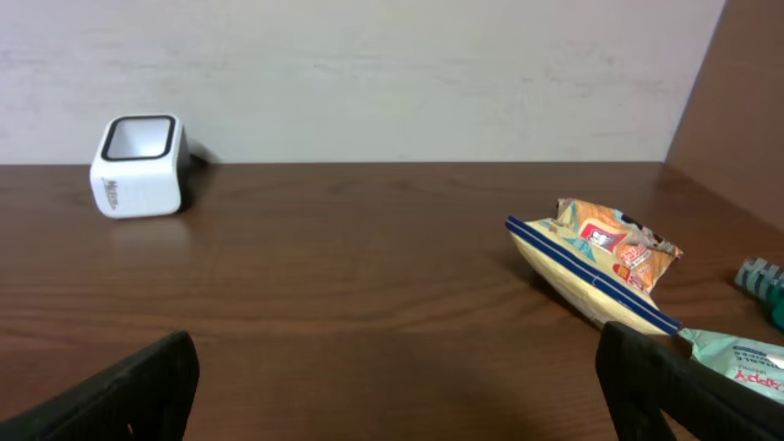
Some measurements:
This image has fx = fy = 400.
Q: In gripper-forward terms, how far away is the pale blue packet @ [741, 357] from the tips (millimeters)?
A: About 136 millimeters
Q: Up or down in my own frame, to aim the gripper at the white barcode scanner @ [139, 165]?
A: Down
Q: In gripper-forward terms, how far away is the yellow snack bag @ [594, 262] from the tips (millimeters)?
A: About 205 millimeters
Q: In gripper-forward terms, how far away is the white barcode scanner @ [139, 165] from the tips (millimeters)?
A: About 348 millimeters
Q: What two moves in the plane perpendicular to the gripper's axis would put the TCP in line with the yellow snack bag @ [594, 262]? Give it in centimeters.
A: Right: 16.5 centimeters, then down: 9.3 centimeters
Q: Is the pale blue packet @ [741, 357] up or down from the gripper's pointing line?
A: Down
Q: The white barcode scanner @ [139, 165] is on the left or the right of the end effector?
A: Left
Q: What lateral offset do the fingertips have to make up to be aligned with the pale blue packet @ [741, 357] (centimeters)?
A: Right: 24.1 centimeters
